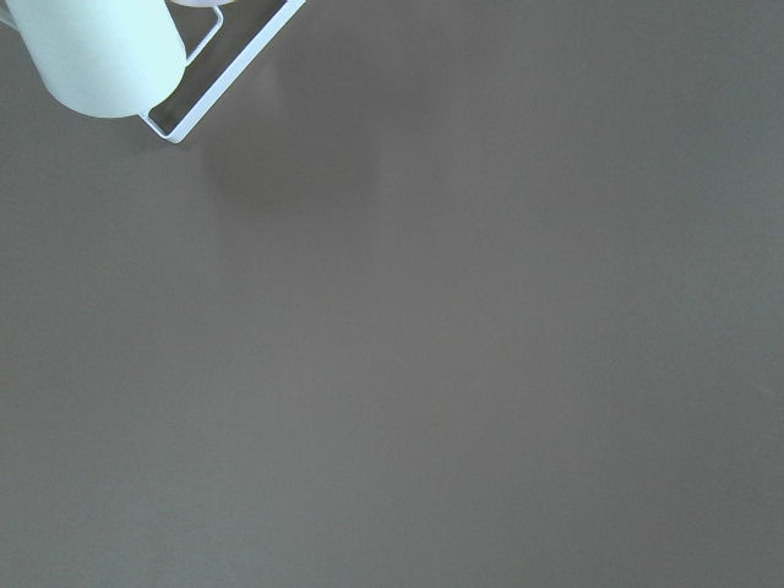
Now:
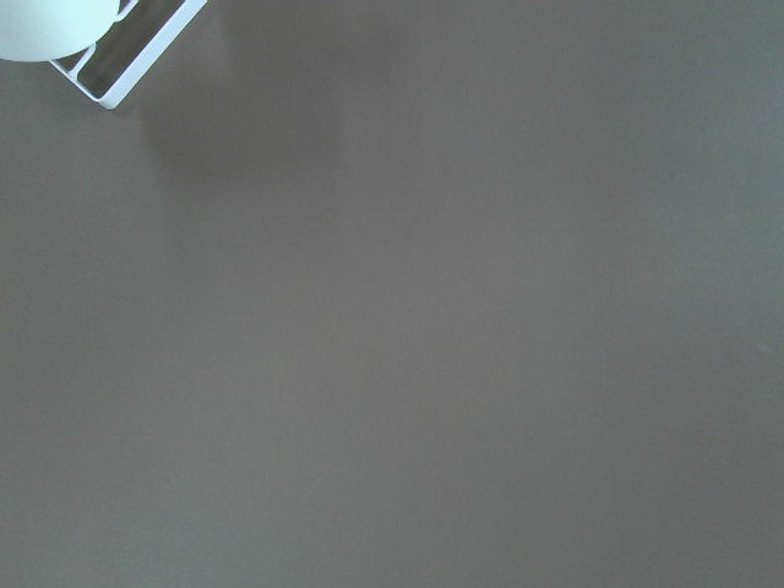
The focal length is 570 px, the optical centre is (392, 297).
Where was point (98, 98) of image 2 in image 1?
[166, 135]
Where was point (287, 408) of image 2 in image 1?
[320, 418]
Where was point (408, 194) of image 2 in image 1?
[438, 229]
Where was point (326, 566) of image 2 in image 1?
[349, 561]
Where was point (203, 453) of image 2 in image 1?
[246, 453]
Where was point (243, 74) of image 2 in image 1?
[293, 114]
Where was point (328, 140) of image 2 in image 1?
[367, 177]
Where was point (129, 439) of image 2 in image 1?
[183, 436]
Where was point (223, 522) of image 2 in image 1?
[261, 515]
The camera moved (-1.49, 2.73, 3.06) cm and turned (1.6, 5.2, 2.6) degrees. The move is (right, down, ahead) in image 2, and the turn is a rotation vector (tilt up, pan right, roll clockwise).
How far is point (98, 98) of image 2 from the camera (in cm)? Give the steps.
In image 1: (166, 135)
Lens distortion: small
With the camera's turn undone = (166, 135) rotated by (-1.6, -5.2, -2.6) degrees = (99, 158)
Parallax in y = 158 − 98 = 60 px
Pixels from centre = 158 − 297 = -139 px
Depth = (focal length × move down − pixels from centre × move ahead) ÷ parallax = (570 × 2.73 − (-139) × 3.06) ÷ 60 = (1556.1 − (-425.34)) ÷ 60 = 1981.44 ÷ 60 = 33.0 cm
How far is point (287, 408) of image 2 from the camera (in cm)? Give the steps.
In image 1: (320, 418)
Lens distortion: small
With the camera's turn undone = (320, 418) rotated by (-1.6, -5.2, -2.6) degrees = (272, 441)
Parallax in y = 441 − 408 = 33 px
Pixels from centre = 441 − 297 = 144 px
Depth = (focal length × move down − pixels from centre × move ahead) ÷ parallax = (570 × 2.73 − 144 × 3.06) ÷ 33 = (1556.1 − 440.64) ÷ 33 = 1115.46 ÷ 33 = 33.8 cm
